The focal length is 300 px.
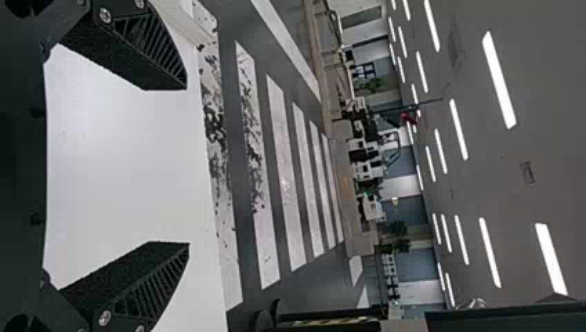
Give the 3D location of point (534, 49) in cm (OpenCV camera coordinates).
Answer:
(229.2, -112.1, 288.4)

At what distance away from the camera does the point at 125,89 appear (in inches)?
19.17

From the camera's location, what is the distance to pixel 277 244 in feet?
9.460

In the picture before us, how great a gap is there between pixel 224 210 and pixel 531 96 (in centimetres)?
326.4

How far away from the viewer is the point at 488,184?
16.166 ft

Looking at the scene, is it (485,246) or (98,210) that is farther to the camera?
(485,246)

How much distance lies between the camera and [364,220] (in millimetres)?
9371

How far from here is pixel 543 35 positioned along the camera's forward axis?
2.696 meters

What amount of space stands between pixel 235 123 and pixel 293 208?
143.7 cm

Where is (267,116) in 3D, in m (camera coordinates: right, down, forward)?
(-0.331, -0.523, 3.294)

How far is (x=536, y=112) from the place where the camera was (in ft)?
9.984

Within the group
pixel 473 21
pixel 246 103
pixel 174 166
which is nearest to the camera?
pixel 174 166

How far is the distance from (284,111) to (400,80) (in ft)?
37.380

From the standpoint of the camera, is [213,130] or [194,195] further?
[213,130]

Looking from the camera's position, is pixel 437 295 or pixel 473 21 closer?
pixel 473 21

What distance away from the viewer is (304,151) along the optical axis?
14.980 feet

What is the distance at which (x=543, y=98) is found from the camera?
2.884m

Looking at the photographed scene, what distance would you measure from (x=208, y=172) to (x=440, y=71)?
7.190 metres

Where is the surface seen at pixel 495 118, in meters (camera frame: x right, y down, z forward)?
(2.758, -0.647, 4.155)

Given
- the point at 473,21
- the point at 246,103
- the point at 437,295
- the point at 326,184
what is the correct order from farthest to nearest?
the point at 437,295, the point at 326,184, the point at 473,21, the point at 246,103

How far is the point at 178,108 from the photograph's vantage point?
60.9cm

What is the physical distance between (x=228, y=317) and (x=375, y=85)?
14.737 m

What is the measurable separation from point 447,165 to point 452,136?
1.400 meters
